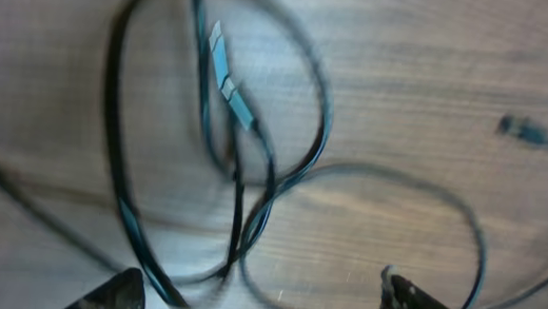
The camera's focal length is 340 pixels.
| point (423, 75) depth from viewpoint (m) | 0.228 |
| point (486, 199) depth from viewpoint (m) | 0.269 |
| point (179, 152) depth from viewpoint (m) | 0.201 |
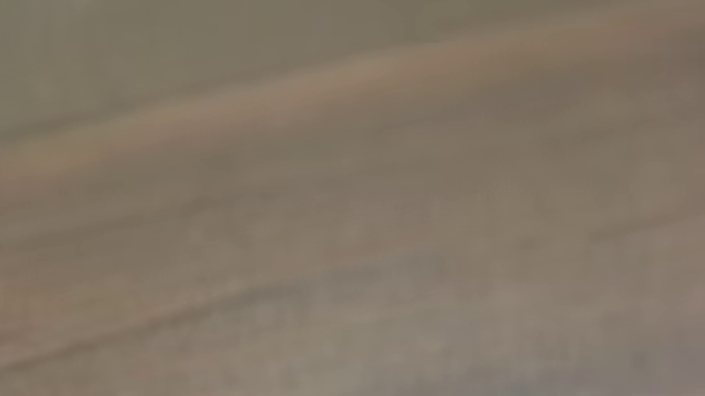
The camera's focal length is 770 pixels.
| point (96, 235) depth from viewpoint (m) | 0.517 |
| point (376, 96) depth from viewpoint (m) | 0.590 |
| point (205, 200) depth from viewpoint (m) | 0.526 |
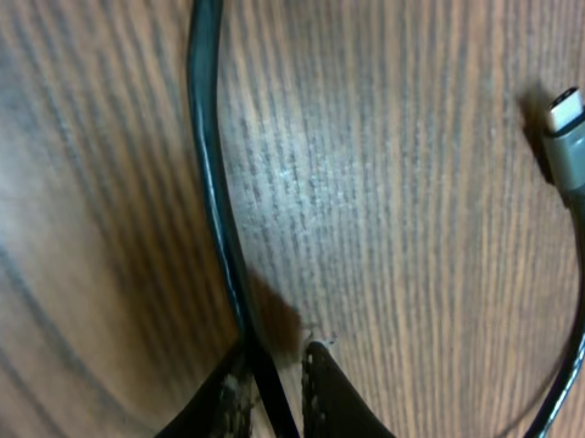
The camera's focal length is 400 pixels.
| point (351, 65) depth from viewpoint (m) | 0.079 |
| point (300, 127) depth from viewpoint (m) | 0.080 |
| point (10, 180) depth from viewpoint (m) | 0.065 |
